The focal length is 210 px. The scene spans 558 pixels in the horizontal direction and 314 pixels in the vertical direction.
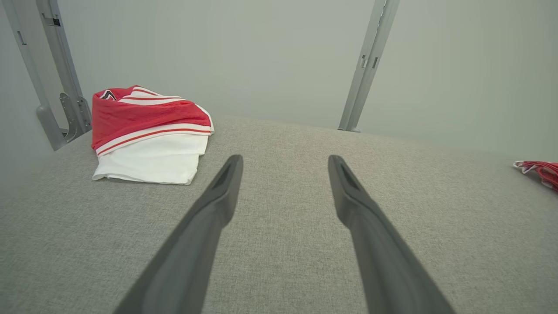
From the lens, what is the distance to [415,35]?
1.983 ft

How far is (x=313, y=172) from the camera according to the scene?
0.998ft

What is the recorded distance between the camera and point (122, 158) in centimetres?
27.0

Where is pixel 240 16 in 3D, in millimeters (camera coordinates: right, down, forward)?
(-103, -360, 565)

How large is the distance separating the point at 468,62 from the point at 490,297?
2.380ft

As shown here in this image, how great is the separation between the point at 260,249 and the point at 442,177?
33.0 cm

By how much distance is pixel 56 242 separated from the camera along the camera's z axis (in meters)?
0.179

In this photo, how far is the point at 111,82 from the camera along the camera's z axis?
2.104 feet

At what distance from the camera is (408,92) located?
26.72 inches

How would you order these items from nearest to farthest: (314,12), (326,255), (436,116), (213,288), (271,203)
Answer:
(213,288)
(326,255)
(271,203)
(314,12)
(436,116)

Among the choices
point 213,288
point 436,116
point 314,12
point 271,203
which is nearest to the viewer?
point 213,288

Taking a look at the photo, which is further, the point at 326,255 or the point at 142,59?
the point at 142,59

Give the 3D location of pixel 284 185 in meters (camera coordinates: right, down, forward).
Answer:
(0.007, 0.045, 0.274)

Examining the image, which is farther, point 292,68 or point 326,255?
point 292,68

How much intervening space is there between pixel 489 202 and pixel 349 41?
506 mm

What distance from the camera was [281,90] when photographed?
66.3 centimetres

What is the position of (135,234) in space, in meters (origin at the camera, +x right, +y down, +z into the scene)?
(-0.134, 0.079, 0.196)

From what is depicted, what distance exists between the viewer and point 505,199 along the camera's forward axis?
0.319 metres

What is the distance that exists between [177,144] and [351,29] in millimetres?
562

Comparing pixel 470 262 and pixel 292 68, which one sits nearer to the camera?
pixel 470 262

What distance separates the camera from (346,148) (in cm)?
37.4

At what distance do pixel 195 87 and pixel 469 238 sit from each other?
0.701 m

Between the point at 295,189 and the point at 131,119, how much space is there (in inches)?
9.44
